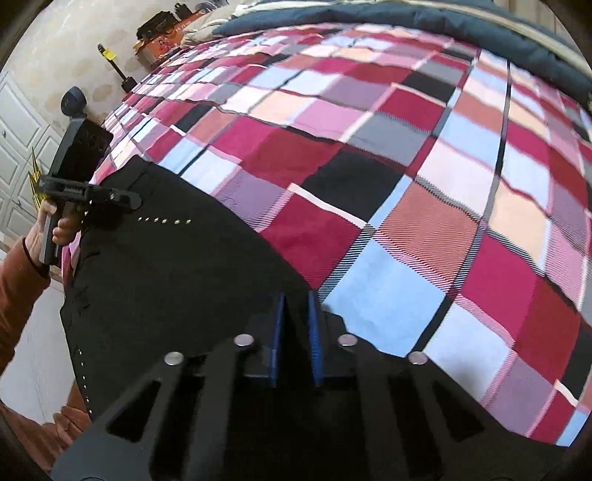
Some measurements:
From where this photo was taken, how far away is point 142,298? 14.3 centimetres.
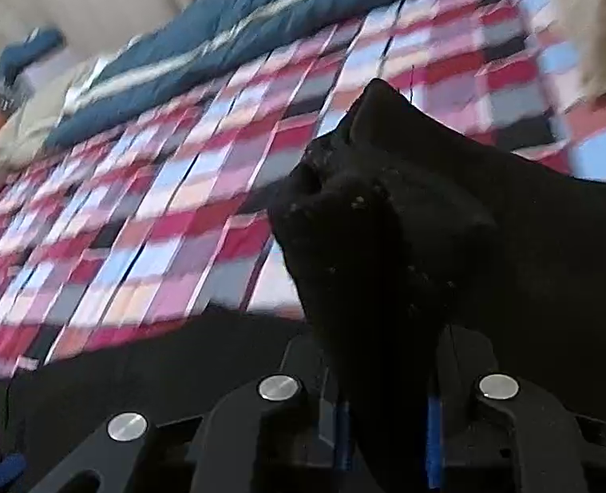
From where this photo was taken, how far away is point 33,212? 94.5 centimetres.
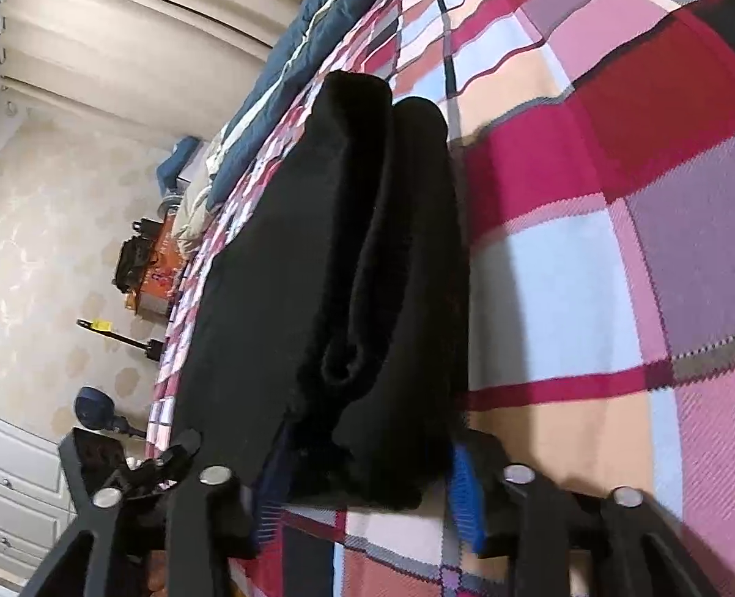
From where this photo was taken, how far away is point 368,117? 14.2 centimetres.
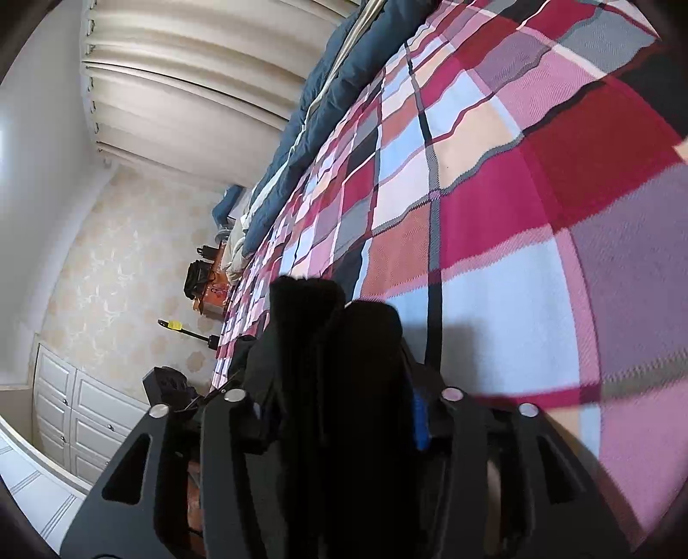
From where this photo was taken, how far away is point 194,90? 106.9 centimetres.
